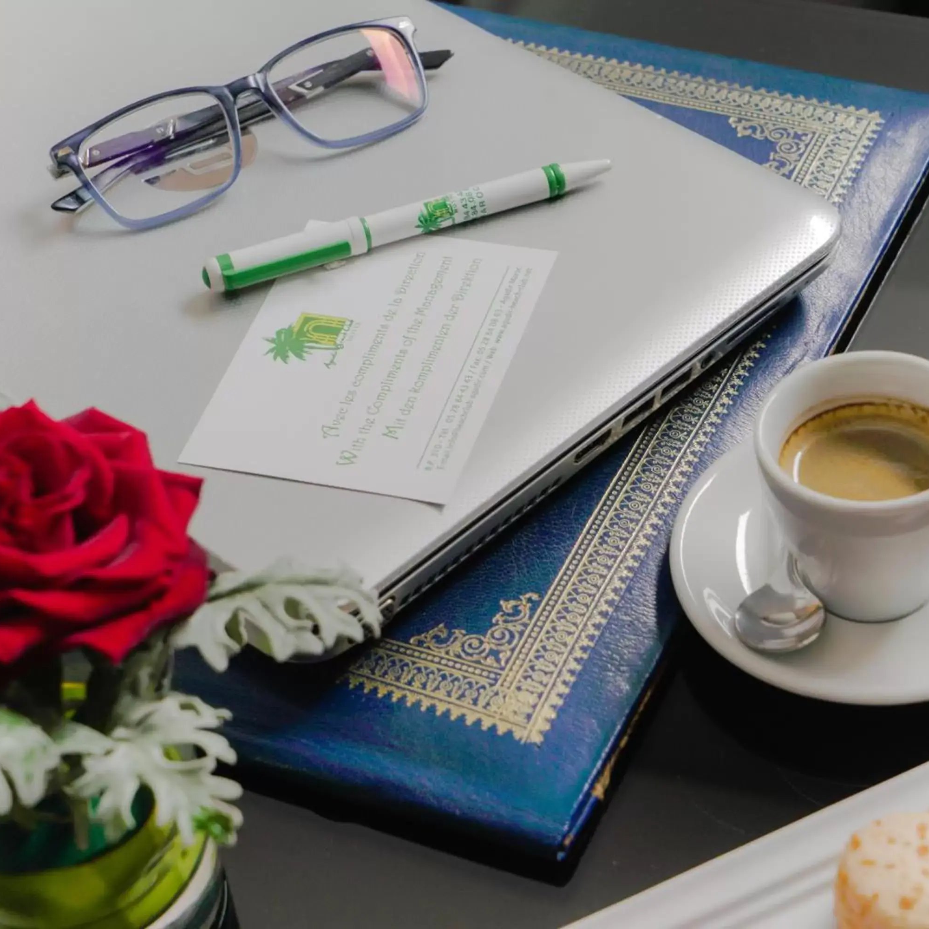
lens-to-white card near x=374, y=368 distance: 603mm.
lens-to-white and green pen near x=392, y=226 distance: 634mm.
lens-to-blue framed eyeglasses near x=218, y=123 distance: 686mm.
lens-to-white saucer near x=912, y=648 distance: 548mm.
